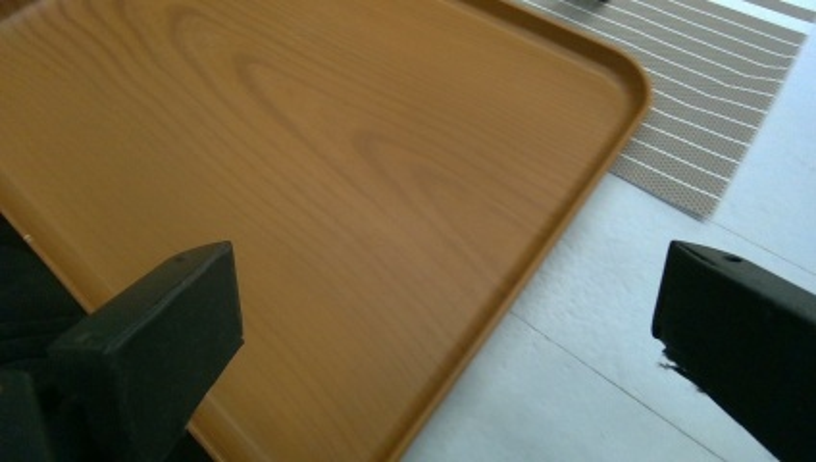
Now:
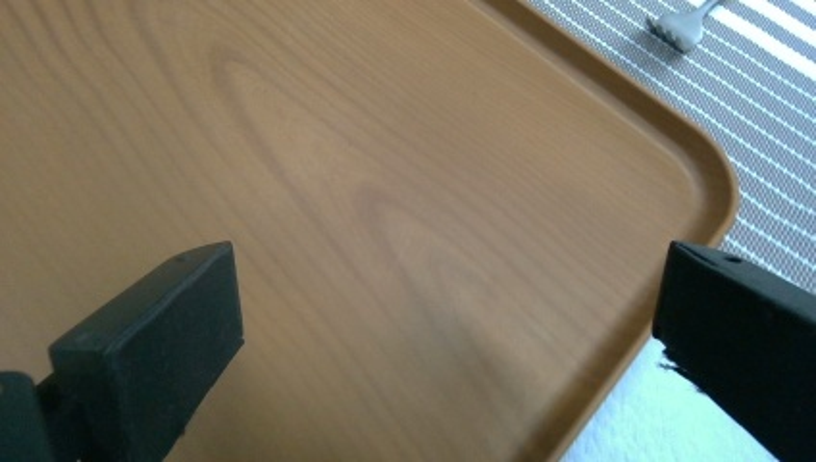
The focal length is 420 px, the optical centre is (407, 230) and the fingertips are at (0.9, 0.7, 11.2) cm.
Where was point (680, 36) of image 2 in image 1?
out of view
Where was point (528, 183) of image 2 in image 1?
[487, 112]
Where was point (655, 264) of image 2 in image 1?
[593, 153]
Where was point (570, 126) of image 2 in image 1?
[516, 67]
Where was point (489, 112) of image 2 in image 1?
[451, 67]
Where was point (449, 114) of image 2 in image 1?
[419, 73]
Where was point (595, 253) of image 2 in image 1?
[545, 151]
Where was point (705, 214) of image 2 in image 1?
[631, 112]
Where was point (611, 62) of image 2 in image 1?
[541, 15]
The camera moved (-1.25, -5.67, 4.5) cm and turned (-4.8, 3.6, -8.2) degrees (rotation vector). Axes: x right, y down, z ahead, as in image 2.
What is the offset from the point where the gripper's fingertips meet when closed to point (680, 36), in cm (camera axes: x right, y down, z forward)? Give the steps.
Match in image 1: out of view, so can't triangulate
Depth by eye ≈ 21.2 cm
Right of the camera ≈ 14.0 cm
Down from the camera ≈ -9.9 cm
From the fingertips = (right, down, depth) - fingertips = (14.0, -9.9, 21.2) - (0.9, 0.7, 11.2) = (13.1, -10.6, 10.0) cm
Between the fingers? no
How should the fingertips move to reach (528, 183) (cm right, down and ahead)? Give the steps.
Match in image 1: (487, 112)
Lens distortion: small
With the camera's turn undone = (487, 112) rotated by (4.8, -3.6, 8.2) degrees = (480, 86)
Shift in y = 86 - 183 = -97 px
Pixels from centre = 86 - 230 = -144 px
Depth = (focal length · move down - pixels from centre · move ahead) / shift = (420 · (-5.67) - (-144) · 4.5) / (-97) = (-2381.4 - (-648)) / (-97) = -1733.4 / (-97) = 17.9 cm
Right of the camera = (x - centre x) · depth / focal length = (528 - 407) · 17.9 / 420 = 5.2 cm
Down from the camera = (y - centre y) · depth / focal length = (183 - 230) · 17.9 / 420 = -2.0 cm
From the fingertips = (right, down, depth) - fingertips = (5.2, -2.0, 17.9) - (0.9, 0.7, 11.2) = (4.3, -2.7, 6.7) cm
Between the fingers? no
